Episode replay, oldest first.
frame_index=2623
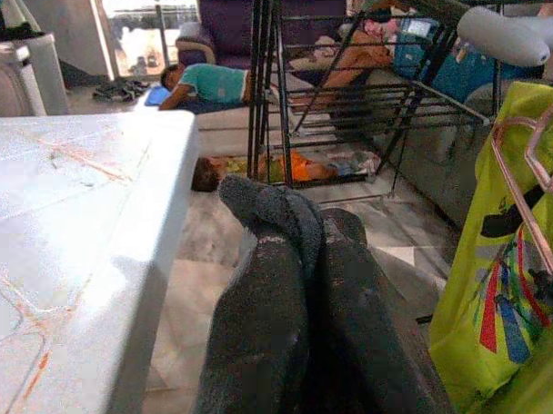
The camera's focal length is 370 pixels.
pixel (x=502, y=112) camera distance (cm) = 37.9
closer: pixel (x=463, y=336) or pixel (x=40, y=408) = pixel (x=40, y=408)
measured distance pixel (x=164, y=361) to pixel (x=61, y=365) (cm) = 82.5
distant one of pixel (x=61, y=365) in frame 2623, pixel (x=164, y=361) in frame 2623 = pixel (x=164, y=361) in frame 2623
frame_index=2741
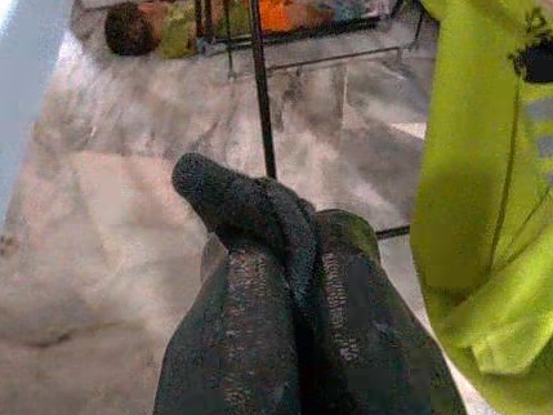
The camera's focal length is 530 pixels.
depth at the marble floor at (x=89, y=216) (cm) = 98.8
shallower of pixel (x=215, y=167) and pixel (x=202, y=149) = pixel (x=215, y=167)
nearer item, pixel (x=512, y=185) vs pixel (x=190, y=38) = pixel (x=512, y=185)
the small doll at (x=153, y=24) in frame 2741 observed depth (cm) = 132.9
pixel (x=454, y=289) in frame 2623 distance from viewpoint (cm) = 46.3
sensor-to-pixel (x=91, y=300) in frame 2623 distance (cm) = 18.6
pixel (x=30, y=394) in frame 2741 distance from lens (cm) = 77.6
